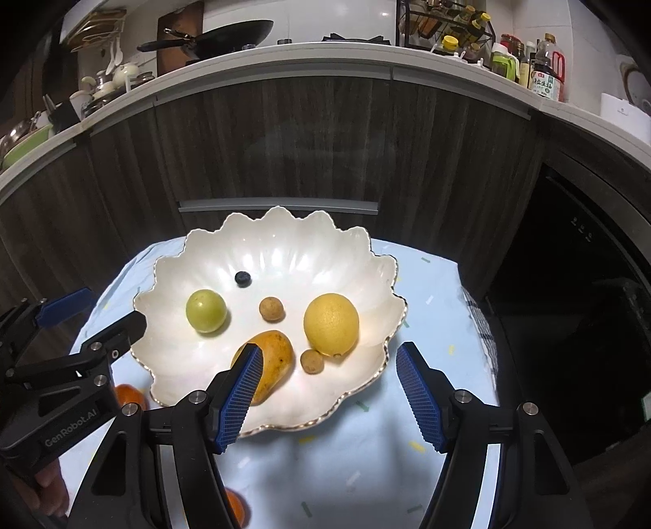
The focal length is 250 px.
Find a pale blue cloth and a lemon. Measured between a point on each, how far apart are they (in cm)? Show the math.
Pale blue cloth: at (362, 469), depth ≈ 16.8 cm
Lemon: at (330, 320), depth ≈ 22.1 cm
Offset in the image plane ≈ 12.8 cm
Depth offset = 22.1 - 16.8 = 5.3 cm
Distance = sqrt(offset in the image plane^2 + depth offset^2) = sqrt(12.8^2 + 5.3^2) = 13.9 cm
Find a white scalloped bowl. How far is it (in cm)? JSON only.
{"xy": [295, 259], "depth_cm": 33.3}
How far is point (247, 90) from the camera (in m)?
0.411
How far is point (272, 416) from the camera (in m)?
0.183
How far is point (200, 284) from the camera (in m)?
0.296
